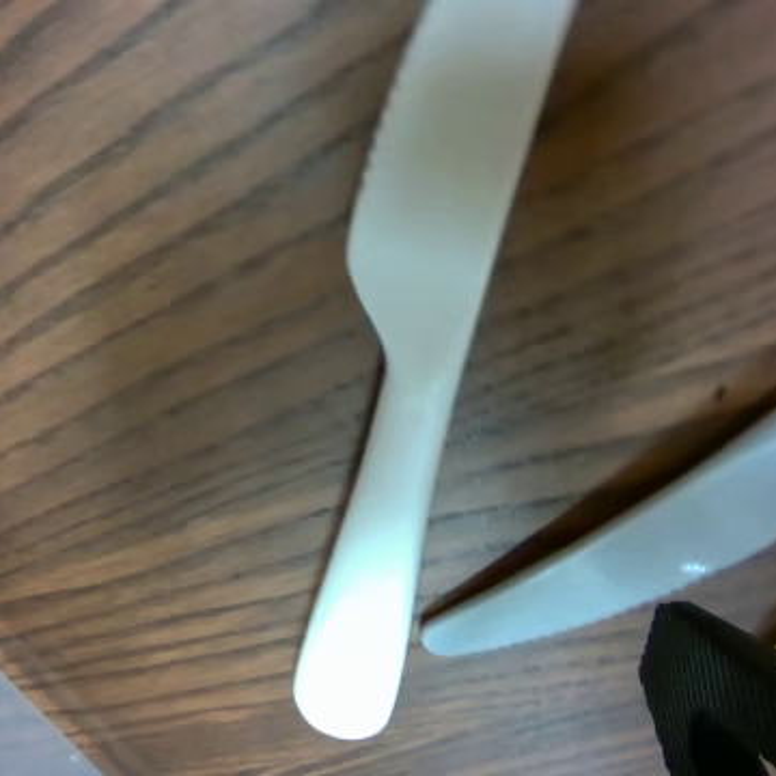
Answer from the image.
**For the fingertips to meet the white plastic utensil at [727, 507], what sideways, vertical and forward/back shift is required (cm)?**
right: 7.4 cm, up: 0.1 cm and forward: 3.0 cm

